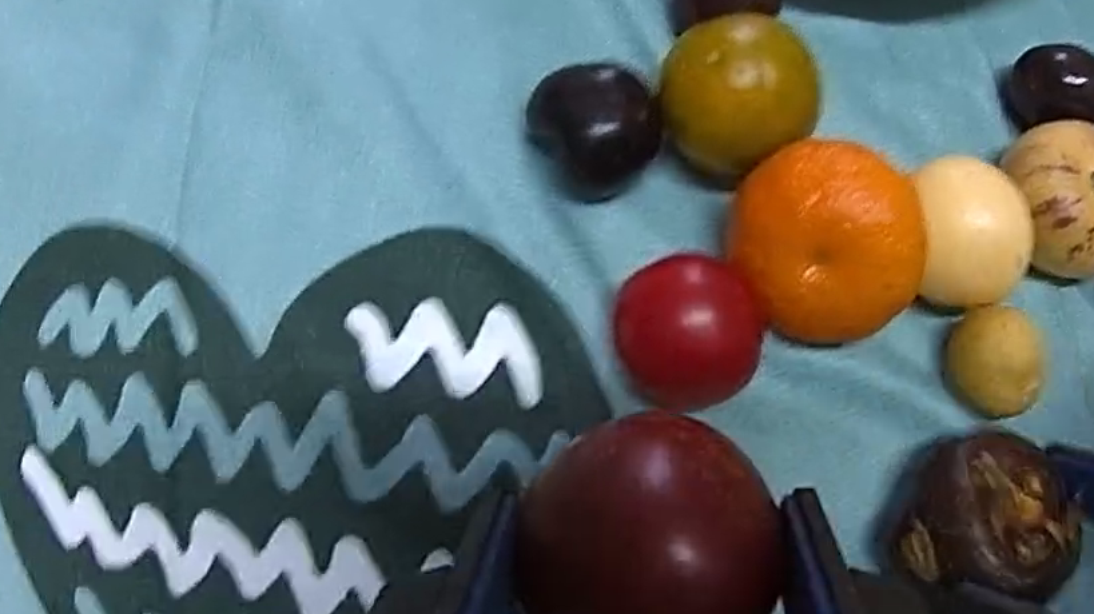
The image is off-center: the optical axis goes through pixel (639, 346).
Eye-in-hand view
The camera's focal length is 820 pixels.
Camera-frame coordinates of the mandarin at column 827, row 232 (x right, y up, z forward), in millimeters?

(37, 14, 164)

